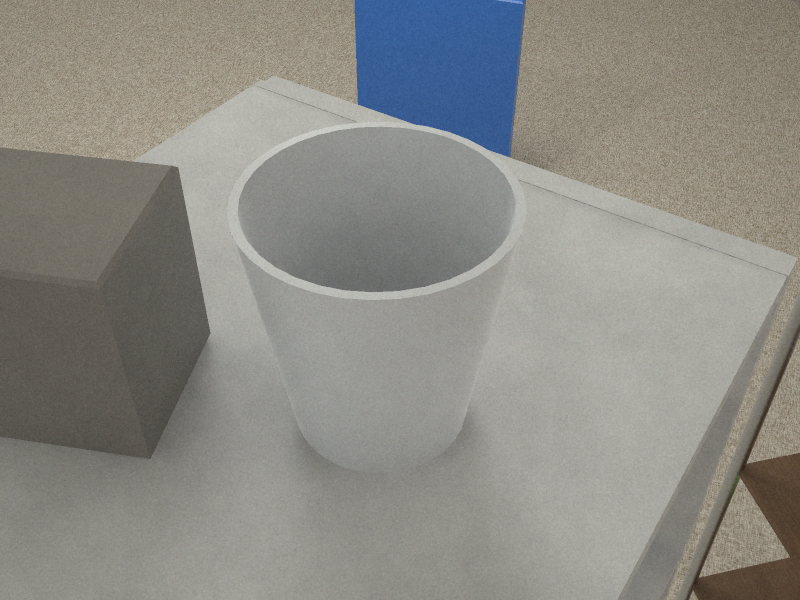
Question: Quick one: depth of the cup seen at (x=378, y=236) (inches)?
Answer: Roughly 12.3 in from the viewpoint.

Question: Point (x=746, y=228) or point (x=120, y=246): which one is nearer the camera?
Answer: Point (x=120, y=246) is closest.

Question: Please report the distance between the lens and point (x=37, y=11). Measure in inches.
Answer: Estimated at 136.1 in.

Question: Nearer to camera: point (x=46, y=331), or point (x=573, y=409)?
Answer: Point (x=46, y=331).

Question: quick check: point (x=482, y=141) or point (x=333, y=245) closer to cam?
Answer: Should be point (x=333, y=245).

Question: Give me the direct distance from point (x=573, y=409) to the cup seen at (x=378, y=236). Measure in inches.
Answer: Somewhere around 3.6 in.

